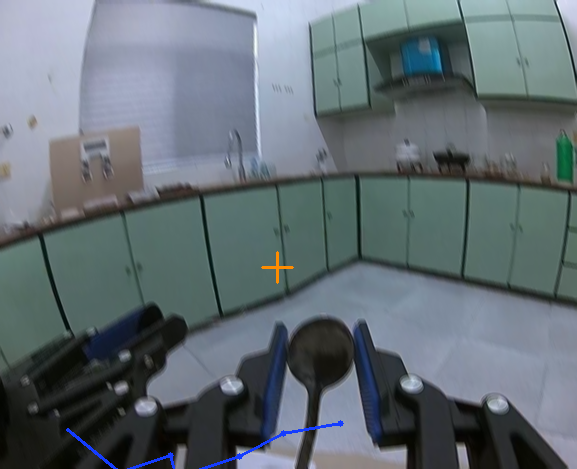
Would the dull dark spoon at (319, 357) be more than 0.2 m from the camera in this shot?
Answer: no
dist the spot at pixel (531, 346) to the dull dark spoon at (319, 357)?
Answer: 1.5 m
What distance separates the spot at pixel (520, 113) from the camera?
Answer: 1.6 m
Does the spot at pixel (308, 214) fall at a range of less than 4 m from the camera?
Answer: yes
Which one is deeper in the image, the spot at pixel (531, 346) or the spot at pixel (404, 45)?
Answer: the spot at pixel (404, 45)
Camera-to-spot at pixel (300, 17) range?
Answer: 2.4 m
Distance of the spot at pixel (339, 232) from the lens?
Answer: 2.3 m
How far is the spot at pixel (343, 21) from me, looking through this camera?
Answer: 2.1 m
